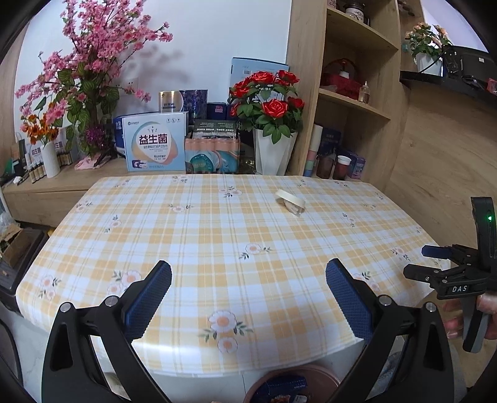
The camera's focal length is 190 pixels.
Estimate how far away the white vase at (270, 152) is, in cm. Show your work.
Actual span ≈ 13.7 cm
Edge pixels: (255, 151), (290, 154)
Span in pixels = √((290 - 255)² + (154 - 151)²) = 35 px
Distance from the camera = focal length × actual span / span in pixels = 190 × 13.7 / 35 = 74.4 cm
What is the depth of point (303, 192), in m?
0.613
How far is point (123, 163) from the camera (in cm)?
78.1
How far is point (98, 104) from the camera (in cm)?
69.1
